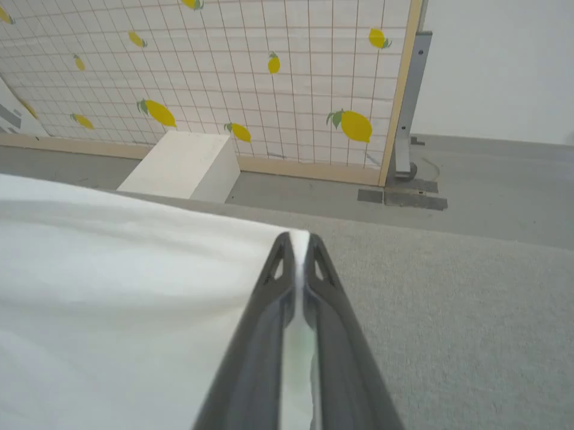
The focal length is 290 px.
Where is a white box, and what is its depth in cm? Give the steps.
Location: (180, 164)
Edges: (143, 159), (239, 170)
Span in pixels = √((239 − 143)² + (170 − 159)²) = 97 px
Physical span ≈ 28.9 cm
Depth = focal length × physical span / span in pixels = 290 × 28.9 / 97 = 86.4 cm
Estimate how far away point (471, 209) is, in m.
0.795
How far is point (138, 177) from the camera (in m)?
0.808
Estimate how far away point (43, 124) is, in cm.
107.9
